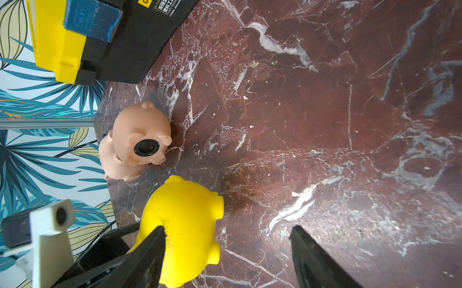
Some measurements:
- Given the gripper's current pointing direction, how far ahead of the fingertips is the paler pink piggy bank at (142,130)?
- About 196 millimetres.
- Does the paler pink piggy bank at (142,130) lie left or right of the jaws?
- Left.
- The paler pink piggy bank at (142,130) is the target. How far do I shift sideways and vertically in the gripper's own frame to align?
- 149 millimetres to the left, 21 millimetres down.
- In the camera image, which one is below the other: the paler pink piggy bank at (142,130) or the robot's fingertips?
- The robot's fingertips.
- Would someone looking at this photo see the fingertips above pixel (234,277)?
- Yes.
